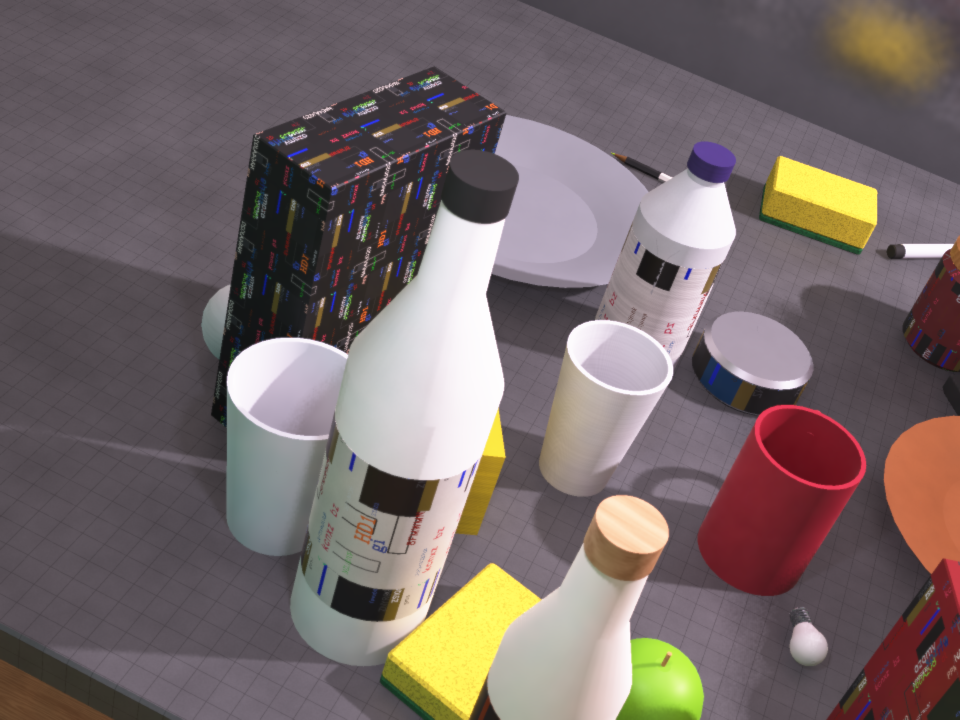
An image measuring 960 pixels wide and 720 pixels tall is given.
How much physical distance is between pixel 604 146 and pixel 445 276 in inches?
26.15

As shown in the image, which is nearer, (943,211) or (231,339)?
(231,339)

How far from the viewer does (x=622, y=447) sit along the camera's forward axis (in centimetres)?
82.4

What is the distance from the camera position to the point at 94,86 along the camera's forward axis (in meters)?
1.073

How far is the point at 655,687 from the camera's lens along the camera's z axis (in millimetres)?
683

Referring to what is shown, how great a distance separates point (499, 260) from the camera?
1.014m

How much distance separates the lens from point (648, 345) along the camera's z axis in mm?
828

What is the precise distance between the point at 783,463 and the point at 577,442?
0.451 ft

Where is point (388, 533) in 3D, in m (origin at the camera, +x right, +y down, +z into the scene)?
(-0.045, 0.085, 0.643)

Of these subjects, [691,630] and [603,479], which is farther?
[603,479]

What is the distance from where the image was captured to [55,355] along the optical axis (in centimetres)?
83.4

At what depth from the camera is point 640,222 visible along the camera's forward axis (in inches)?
35.45

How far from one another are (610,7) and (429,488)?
85.8cm

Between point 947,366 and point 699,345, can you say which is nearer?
point 699,345

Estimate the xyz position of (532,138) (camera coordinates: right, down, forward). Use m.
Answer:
(0.046, -0.194, 1.150)

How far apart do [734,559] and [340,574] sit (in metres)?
0.272

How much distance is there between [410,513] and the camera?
2.081ft
